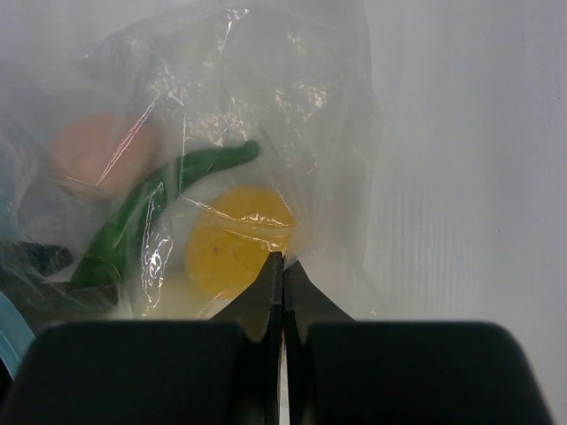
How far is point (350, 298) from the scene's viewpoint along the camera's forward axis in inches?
8.62

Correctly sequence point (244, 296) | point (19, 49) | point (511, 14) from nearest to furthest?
point (244, 296) < point (511, 14) < point (19, 49)

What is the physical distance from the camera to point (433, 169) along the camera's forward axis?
0.684ft

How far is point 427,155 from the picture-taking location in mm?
208

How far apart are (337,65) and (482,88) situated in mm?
86

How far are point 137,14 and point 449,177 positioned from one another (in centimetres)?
21.6

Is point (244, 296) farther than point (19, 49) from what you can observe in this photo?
No

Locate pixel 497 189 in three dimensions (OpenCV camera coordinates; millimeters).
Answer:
(127, -16, 207)

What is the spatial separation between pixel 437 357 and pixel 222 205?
178 millimetres

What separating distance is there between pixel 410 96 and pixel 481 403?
204 mm

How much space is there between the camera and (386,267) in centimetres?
21.6

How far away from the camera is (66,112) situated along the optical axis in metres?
0.22

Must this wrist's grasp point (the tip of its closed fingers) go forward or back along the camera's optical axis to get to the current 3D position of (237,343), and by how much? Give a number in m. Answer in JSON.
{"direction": "back", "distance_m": 0.112}

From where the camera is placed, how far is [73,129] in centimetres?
22.0

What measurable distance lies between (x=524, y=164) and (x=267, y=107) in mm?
158

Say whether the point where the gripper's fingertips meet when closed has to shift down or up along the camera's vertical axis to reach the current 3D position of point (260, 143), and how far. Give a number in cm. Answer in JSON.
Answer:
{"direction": "up", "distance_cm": 6.3}

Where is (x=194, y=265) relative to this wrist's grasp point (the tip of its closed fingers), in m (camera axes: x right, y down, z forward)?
(-0.051, 0.009, 0.050)

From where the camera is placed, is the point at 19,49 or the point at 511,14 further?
the point at 19,49

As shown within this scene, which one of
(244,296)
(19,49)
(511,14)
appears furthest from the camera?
(19,49)

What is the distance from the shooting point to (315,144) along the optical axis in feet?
0.69

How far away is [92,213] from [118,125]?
5.8cm

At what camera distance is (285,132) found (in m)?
0.21

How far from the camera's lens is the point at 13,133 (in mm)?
223

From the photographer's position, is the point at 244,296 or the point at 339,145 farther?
the point at 339,145

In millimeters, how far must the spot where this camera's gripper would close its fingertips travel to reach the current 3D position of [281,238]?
57

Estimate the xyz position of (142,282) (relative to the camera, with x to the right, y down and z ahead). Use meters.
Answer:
(-0.089, 0.040, 0.212)

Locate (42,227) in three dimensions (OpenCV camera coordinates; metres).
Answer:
(-0.157, 0.008, 0.220)
